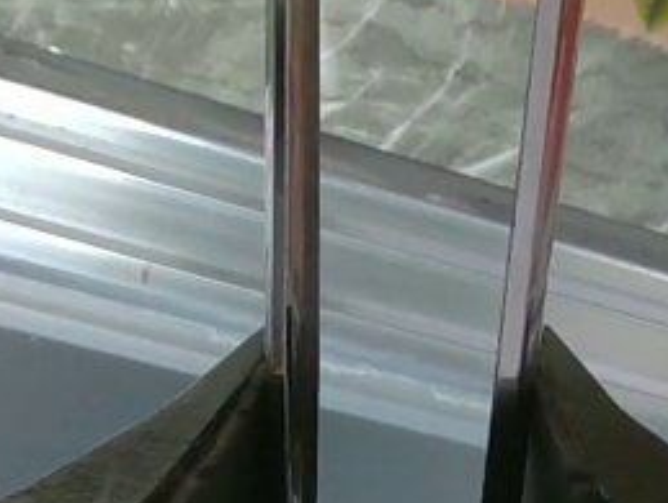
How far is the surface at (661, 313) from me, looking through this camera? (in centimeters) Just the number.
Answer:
27
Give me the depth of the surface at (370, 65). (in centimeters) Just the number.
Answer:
23
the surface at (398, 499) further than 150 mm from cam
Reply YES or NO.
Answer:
YES
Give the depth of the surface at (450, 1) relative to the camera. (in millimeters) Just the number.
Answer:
218
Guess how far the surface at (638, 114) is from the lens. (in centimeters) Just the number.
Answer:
23
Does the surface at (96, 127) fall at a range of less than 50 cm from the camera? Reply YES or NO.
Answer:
YES
